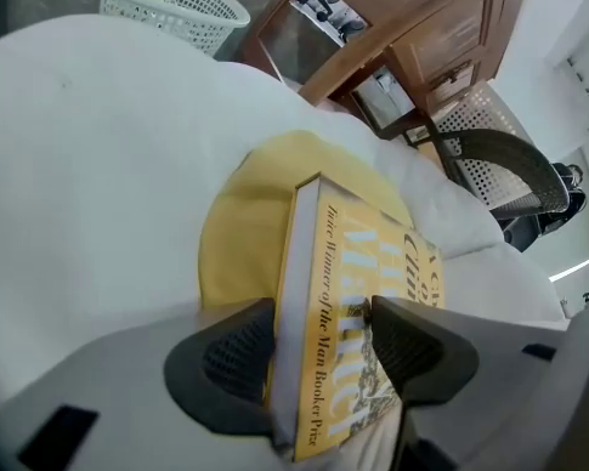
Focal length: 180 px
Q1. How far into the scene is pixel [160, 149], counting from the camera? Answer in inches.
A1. Roughly 4.6 in.

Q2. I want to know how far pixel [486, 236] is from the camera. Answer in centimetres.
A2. Roughly 28.7 cm.

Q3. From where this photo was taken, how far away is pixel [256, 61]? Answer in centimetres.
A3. Roughly 37.8 cm.

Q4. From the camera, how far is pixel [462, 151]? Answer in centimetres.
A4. Roughly 29.8 cm.

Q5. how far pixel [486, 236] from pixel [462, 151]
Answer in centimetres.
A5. Roughly 21.5 cm.

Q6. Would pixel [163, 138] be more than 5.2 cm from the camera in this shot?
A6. Yes.

